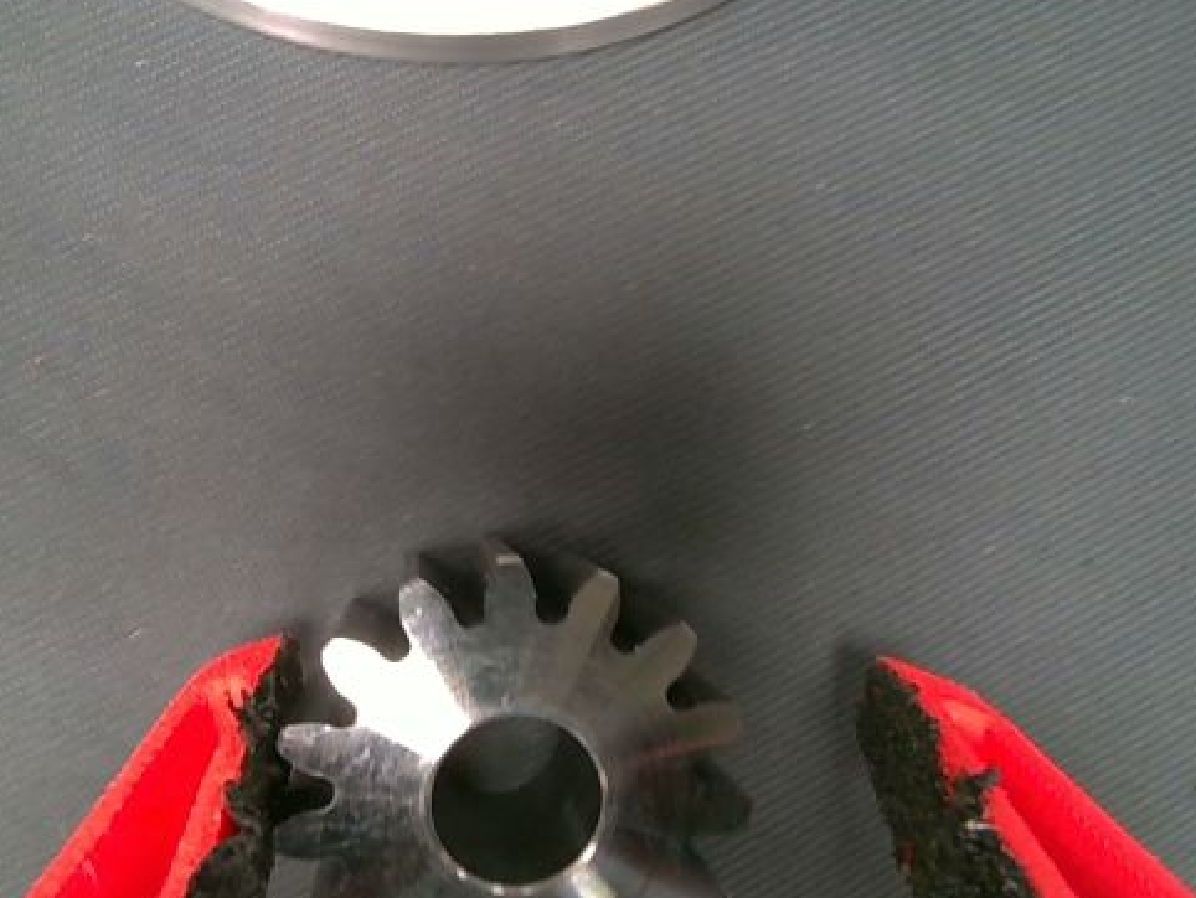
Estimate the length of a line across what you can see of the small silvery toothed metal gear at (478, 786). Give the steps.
Real span ≈ 4.0 cm
Opposite edges: (281, 735), (694, 843)
Span in the image = sqrt((694 - 281)^2 + (843 - 735)^2) = 427 px
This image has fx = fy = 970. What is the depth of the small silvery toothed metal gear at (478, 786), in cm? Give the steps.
Distance = focal length * real span / span in the image = 970 * 4.0 / 427 = 9.1 cm
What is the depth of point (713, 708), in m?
0.10
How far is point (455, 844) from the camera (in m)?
0.09
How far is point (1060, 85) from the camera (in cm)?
11.0
